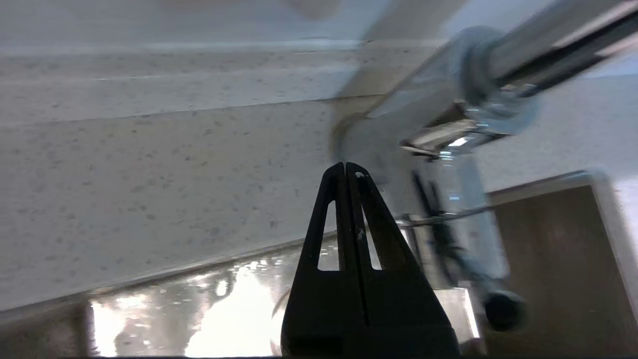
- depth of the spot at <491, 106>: 11.7 cm
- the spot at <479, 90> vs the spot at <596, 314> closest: The spot at <479, 90>
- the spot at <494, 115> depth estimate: 11.9 cm
